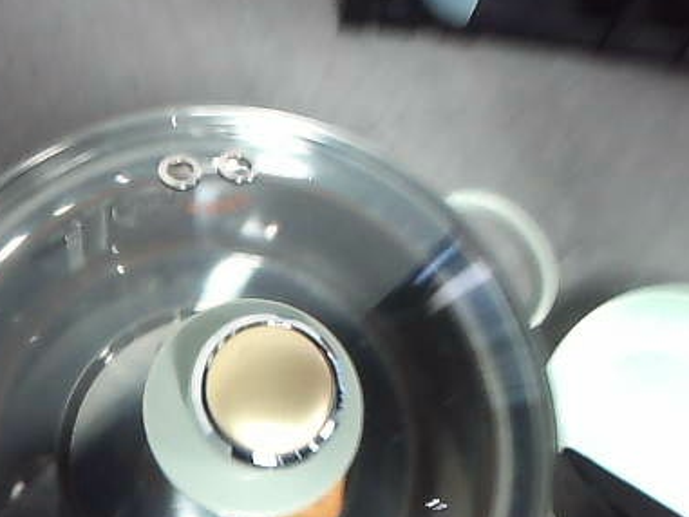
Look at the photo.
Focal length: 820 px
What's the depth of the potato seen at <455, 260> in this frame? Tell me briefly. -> I can't find the potato in this picture.
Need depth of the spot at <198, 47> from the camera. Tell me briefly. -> About 0.502 metres.
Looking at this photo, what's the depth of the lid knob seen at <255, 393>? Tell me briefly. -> About 0.239 metres from the camera.
